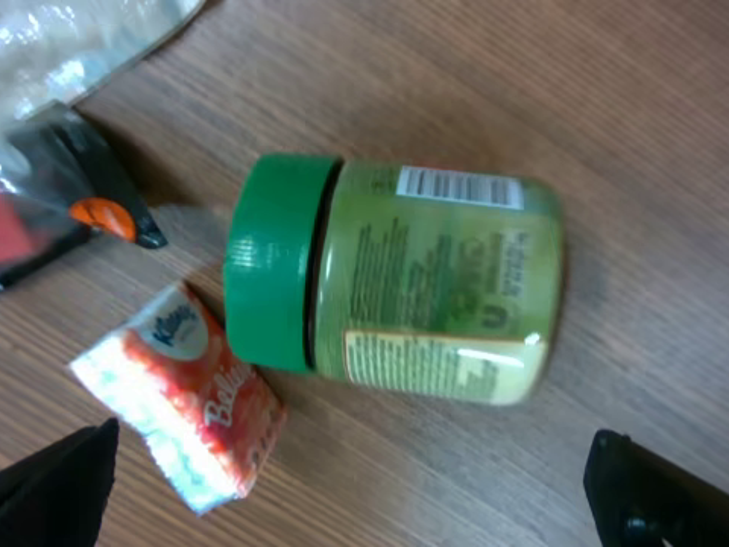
### Distance from camera to pixel column 726, row 476 minus distance to pixel column 629, row 192: what is it?
3.3 cm.

### Which sits in front relative to the camera, pixel column 55, row 196 or pixel column 435, row 328?
Pixel column 435, row 328.

### What's the depth to pixel column 491, row 331?
11.4 cm.

### What depth does the camera see pixel column 88, row 377 at?
15.8 cm.

### For this image, determine the depth of pixel column 673, row 186.
16.4 cm.

